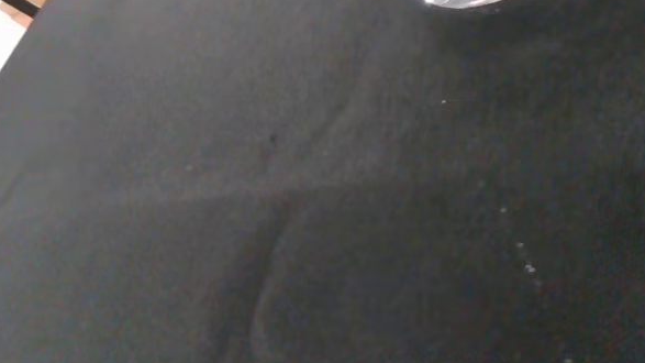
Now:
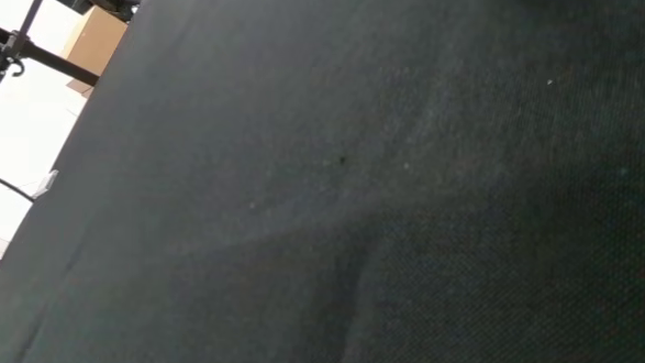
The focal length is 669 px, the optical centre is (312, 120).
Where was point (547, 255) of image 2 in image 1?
[420, 241]
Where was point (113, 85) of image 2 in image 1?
[54, 23]
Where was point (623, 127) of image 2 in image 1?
[488, 149]
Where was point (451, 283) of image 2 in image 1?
[347, 255]
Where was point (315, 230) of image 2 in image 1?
[243, 198]
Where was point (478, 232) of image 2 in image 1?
[373, 217]
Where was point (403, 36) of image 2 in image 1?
[336, 36]
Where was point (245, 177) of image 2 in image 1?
[184, 141]
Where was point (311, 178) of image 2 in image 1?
[244, 151]
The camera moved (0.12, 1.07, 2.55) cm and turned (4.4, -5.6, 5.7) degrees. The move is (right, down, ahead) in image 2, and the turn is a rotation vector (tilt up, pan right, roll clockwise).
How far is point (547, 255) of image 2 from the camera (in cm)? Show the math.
Match in image 1: (420, 241)
Lens distortion: small
Corrected for the turn = (420, 241) rotated by (-4.4, 5.6, -5.7) degrees = (505, 283)
Shift in x = 505 - 547 = -42 px
Pixels from centre = 505 - 312 = 193 px
Depth = (focal length * move right - pixels from centre * move ahead) / shift = (669 * 0.12 - 193 * 2.55) / (-42) = (80.28 - 492.15) / (-42) = -411.87 / (-42) = 9.8 cm
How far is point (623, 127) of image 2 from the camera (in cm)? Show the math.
Match in image 1: (488, 149)
Lens distortion: small
Corrected for the turn = (488, 149) rotated by (-4.4, 5.6, -5.7) degrees = (566, 181)
Shift in x = 566 - 623 = -57 px
Pixels from centre = 566 - 312 = 254 px
Depth = (focal length * move right - pixels from centre * move ahead) / shift = (669 * 0.12 - 254 * 2.55) / (-57) = (80.28 - 647.7) / (-57) = -567.42 / (-57) = 10.0 cm
